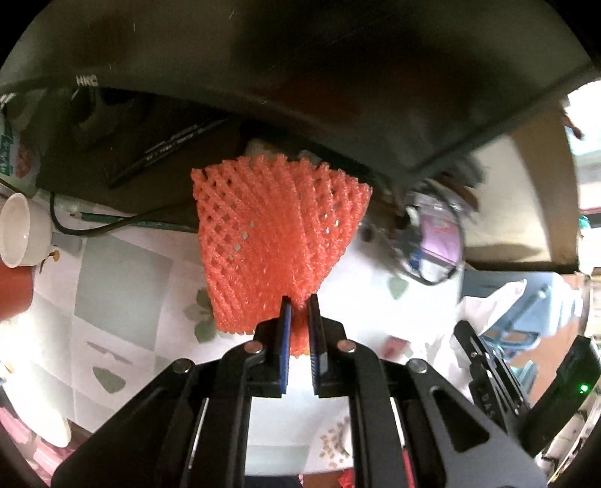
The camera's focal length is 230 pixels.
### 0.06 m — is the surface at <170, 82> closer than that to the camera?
No.

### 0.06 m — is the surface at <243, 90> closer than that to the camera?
No.

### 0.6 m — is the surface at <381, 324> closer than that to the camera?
Yes.

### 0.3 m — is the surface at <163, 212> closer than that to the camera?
Yes.

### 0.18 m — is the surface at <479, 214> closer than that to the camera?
No.

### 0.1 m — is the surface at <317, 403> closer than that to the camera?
No.

